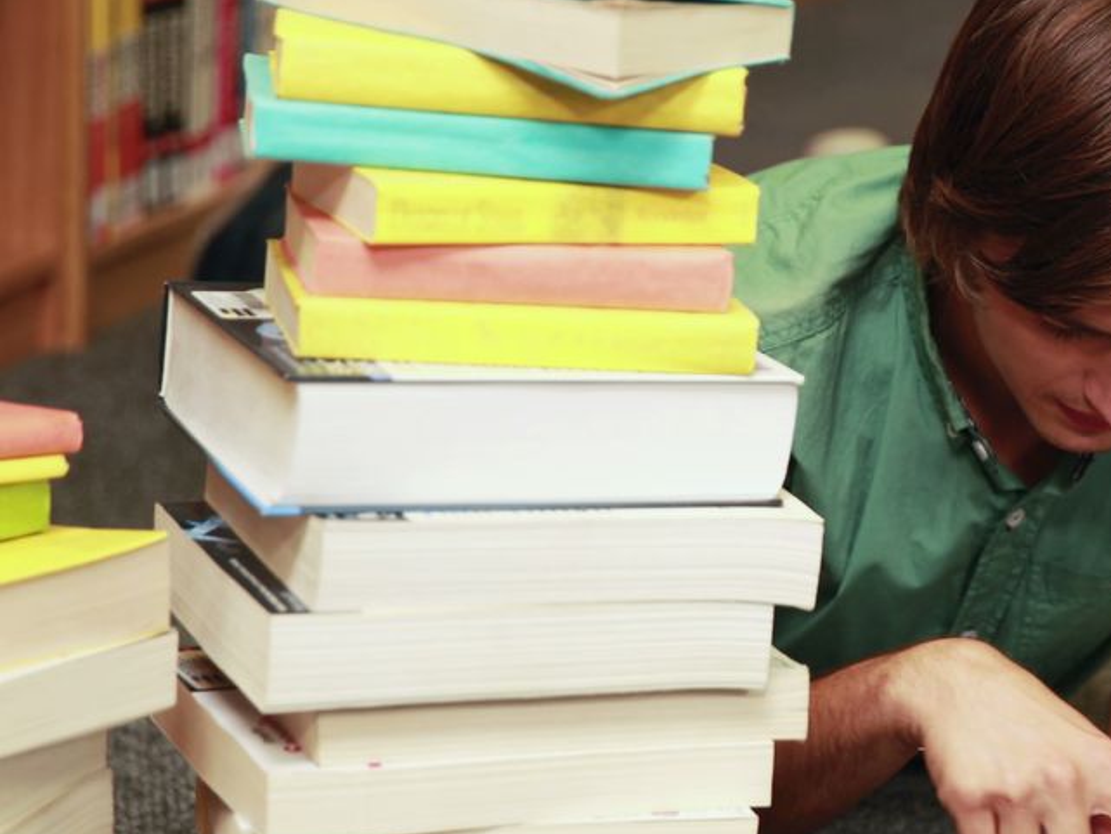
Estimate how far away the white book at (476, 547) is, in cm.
188.7
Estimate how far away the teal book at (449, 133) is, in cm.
187.5
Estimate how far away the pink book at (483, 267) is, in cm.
189.2
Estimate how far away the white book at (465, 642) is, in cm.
189.3
